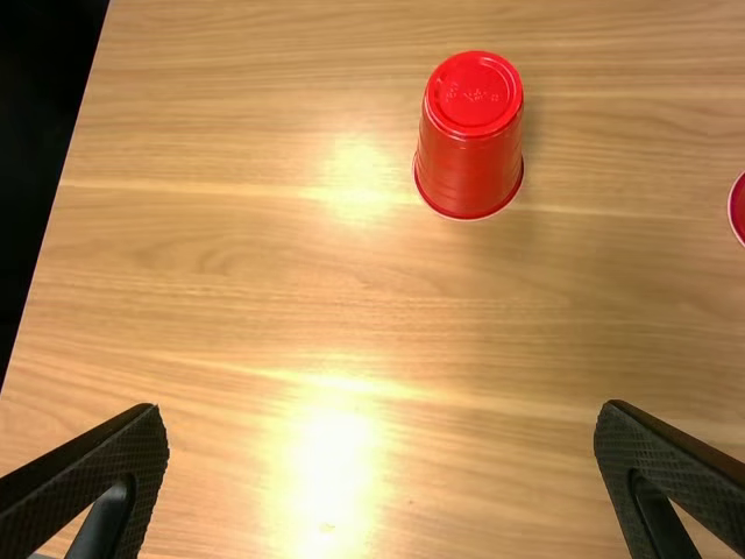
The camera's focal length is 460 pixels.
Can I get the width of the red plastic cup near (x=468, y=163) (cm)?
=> 6.9 centimeters.
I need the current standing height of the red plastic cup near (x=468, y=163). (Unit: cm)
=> 11.2 centimeters.
